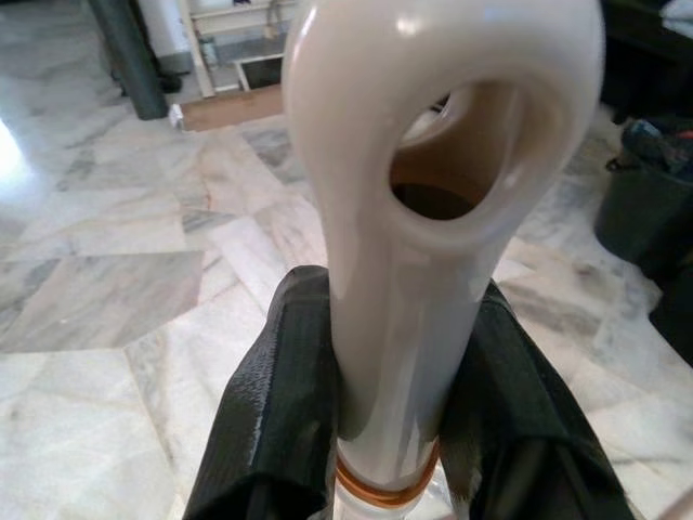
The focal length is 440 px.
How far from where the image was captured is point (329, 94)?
0.060 metres

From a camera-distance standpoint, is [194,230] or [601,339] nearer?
[601,339]

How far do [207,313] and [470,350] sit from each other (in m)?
1.077

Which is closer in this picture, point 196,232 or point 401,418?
point 401,418

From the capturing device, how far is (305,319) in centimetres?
7.1

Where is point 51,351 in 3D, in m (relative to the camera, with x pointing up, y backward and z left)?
(-0.217, -1.022, 0.697)

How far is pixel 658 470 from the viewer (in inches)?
31.65

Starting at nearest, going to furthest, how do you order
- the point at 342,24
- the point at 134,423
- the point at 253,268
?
the point at 342,24 < the point at 134,423 < the point at 253,268

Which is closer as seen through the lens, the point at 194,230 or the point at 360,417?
the point at 360,417

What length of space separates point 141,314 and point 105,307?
0.341 ft

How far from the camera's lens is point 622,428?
849mm

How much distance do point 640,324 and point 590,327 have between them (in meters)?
0.119

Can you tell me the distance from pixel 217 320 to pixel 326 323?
3.445 feet

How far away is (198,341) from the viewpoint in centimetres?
102.3

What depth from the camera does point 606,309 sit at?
3.413 ft

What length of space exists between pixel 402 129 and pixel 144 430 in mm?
996

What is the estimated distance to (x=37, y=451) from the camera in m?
0.869

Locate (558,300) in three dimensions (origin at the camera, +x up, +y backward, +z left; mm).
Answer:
(-102, -1059, -497)

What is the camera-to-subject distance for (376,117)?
0.198 feet

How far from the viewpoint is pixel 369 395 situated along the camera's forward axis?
68mm

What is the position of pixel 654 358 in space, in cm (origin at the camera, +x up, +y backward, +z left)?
(-21.6, -95.1, -65.4)

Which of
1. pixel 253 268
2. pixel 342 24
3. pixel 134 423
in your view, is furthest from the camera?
pixel 253 268

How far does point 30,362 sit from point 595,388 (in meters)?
1.235
